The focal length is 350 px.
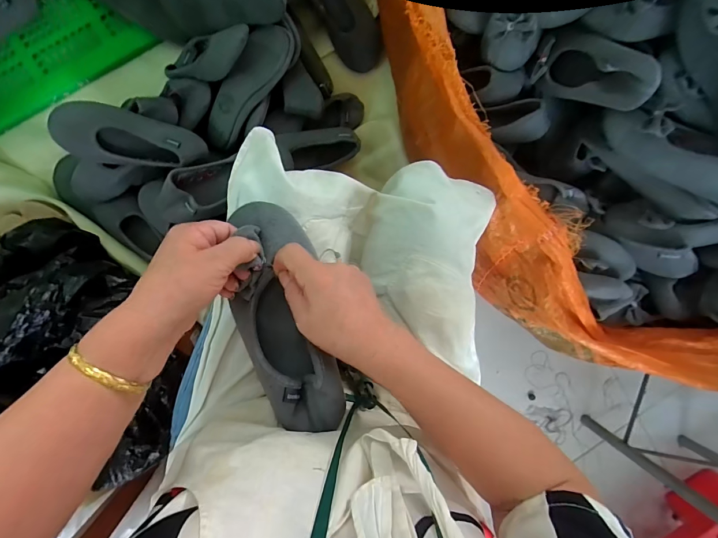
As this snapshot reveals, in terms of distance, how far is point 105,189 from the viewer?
0.66 m

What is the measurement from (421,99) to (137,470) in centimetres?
75.8

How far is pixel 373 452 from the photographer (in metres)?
0.28

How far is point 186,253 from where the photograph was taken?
28.3 centimetres

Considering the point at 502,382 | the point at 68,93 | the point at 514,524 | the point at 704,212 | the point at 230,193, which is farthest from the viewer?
the point at 502,382

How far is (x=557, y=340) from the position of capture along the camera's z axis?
0.65m

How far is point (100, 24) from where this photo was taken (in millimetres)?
718

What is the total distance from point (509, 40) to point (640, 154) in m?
0.29

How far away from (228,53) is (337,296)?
52.1cm

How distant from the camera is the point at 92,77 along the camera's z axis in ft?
2.41

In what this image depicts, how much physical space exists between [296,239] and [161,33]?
27.03 inches

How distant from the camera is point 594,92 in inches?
21.94

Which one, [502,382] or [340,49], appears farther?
[502,382]

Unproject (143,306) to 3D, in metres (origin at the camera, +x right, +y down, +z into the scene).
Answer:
(-0.159, 0.028, 0.260)

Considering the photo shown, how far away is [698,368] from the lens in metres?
0.61

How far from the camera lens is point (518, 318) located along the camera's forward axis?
0.65m

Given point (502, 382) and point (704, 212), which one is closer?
point (704, 212)

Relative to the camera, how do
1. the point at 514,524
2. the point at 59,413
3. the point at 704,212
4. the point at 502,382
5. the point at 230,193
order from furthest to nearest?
the point at 502,382 → the point at 704,212 → the point at 230,193 → the point at 514,524 → the point at 59,413

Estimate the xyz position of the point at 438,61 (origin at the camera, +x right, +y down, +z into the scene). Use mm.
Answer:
(122, -317, 537)

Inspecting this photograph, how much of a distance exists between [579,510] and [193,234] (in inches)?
14.22

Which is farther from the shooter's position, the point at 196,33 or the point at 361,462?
the point at 196,33

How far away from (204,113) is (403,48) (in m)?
0.40

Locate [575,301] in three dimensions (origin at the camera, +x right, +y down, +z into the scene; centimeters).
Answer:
(33.6, 5.0, 54.6)
